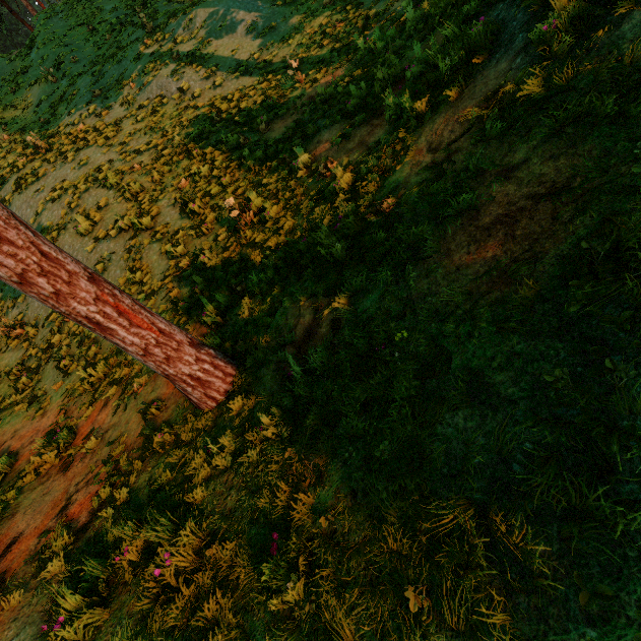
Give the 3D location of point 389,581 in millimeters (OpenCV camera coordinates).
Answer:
(432, 1627, 2035)

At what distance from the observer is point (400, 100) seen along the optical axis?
464 cm

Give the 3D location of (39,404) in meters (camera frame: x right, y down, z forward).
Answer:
(-6.82, 2.04, 7.91)

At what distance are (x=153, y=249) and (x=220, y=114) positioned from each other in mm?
6581

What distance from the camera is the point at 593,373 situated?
174 cm

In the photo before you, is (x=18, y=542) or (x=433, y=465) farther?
(x=18, y=542)

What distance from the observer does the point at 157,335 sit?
13.9ft

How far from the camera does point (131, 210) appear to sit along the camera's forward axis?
9.96m

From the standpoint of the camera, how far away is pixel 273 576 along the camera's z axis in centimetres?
248

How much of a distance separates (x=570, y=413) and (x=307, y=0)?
1861cm

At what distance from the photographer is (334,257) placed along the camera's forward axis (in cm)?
439

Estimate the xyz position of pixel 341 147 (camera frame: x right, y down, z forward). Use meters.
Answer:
(0.45, -3.64, 6.82)

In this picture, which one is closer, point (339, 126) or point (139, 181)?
point (339, 126)

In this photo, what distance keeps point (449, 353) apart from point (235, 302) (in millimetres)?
4752

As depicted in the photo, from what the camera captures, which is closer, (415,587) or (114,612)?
(415,587)

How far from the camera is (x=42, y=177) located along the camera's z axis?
1268 cm

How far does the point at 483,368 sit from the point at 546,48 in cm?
326

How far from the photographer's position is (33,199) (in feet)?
40.2

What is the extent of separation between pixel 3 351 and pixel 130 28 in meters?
20.1

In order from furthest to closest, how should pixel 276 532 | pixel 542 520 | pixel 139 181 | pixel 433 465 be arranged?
pixel 139 181 > pixel 276 532 > pixel 433 465 > pixel 542 520

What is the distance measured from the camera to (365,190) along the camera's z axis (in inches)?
188

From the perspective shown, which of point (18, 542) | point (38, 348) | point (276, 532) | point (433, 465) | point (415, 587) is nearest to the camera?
point (415, 587)

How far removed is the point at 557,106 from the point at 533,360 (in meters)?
2.13
